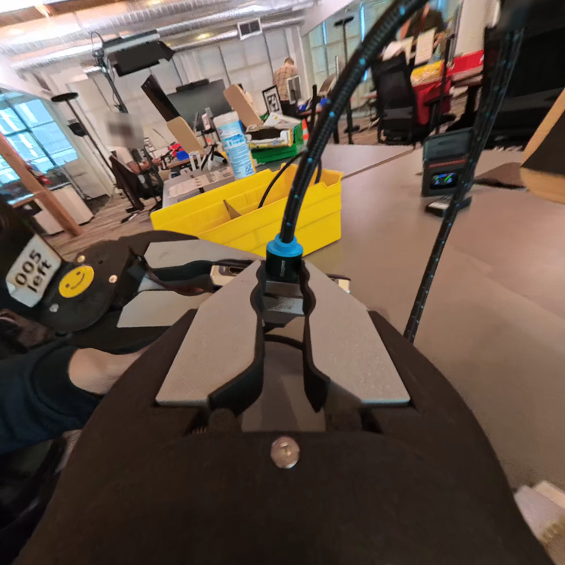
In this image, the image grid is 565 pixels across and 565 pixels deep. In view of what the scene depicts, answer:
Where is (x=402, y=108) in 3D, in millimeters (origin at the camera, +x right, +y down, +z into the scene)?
(1052, -1530, 2137)

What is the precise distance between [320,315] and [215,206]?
44.5 cm

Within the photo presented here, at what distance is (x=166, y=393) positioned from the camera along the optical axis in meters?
0.064

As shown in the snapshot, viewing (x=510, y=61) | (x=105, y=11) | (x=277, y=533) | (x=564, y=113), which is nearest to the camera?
(x=277, y=533)

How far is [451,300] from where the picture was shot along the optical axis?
248 millimetres

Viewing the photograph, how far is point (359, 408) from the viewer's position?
0.062 m

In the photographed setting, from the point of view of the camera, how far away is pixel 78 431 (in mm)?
1106

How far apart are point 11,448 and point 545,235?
61.4 cm

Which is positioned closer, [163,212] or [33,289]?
[33,289]

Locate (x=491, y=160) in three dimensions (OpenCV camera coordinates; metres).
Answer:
(0.435, -0.254, 0.504)

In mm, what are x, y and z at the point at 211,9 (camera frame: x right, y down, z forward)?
(-1410, -5461, 4923)

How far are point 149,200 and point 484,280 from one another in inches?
217.92

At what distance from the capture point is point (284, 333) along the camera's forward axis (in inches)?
10.69

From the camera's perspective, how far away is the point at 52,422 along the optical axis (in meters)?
0.215

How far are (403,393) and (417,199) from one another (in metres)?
0.477

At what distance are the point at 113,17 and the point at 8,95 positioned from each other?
2464 mm

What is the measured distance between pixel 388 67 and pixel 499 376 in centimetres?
262.6

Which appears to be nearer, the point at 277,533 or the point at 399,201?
the point at 277,533

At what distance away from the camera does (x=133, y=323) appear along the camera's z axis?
0.499 feet

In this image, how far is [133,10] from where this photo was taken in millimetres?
4476

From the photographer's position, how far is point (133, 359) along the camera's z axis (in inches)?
7.78

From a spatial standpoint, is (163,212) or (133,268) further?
(163,212)

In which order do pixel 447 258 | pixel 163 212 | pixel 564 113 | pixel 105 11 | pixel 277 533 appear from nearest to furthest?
pixel 277 533 → pixel 564 113 → pixel 447 258 → pixel 163 212 → pixel 105 11
